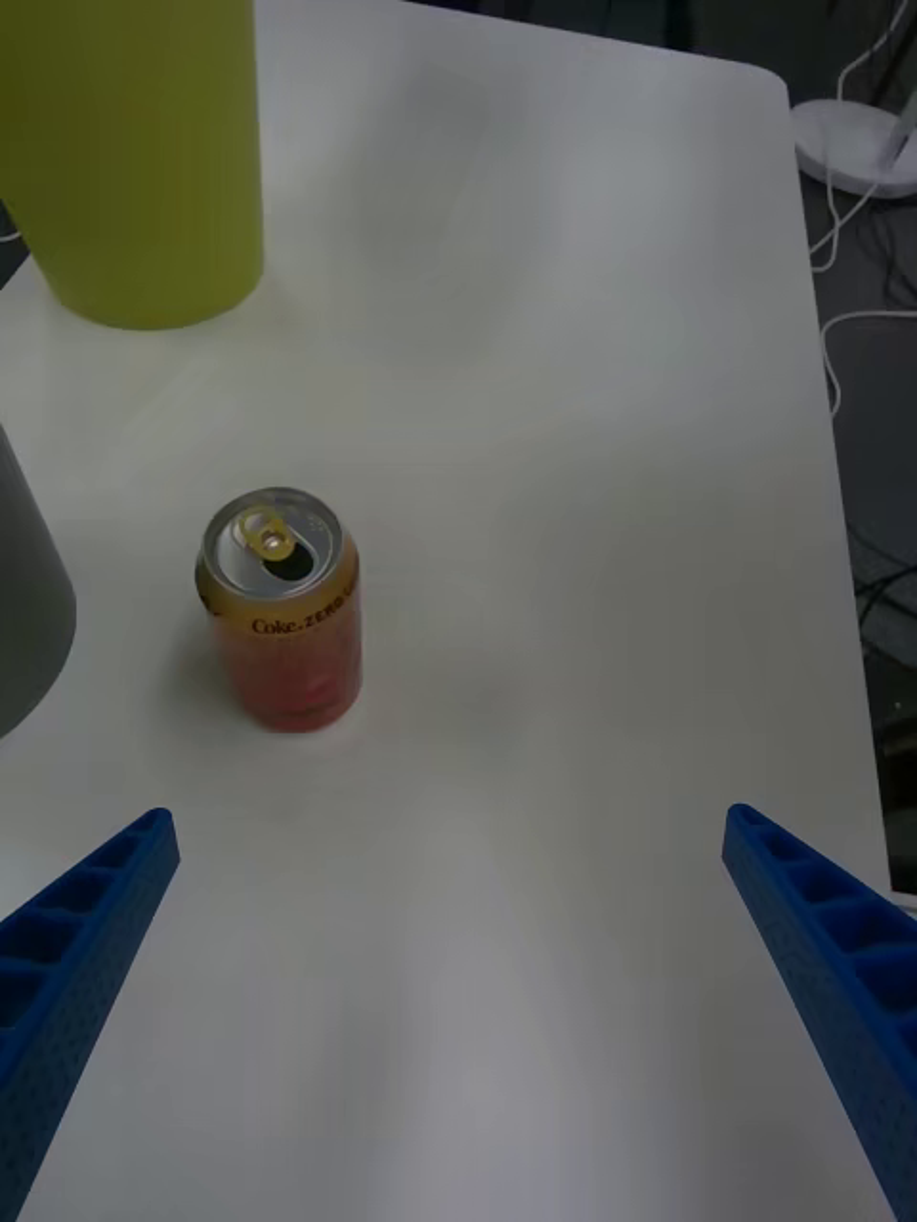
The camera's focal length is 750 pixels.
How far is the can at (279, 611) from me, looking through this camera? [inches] ~11.2 in
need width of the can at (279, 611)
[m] ~0.062 m
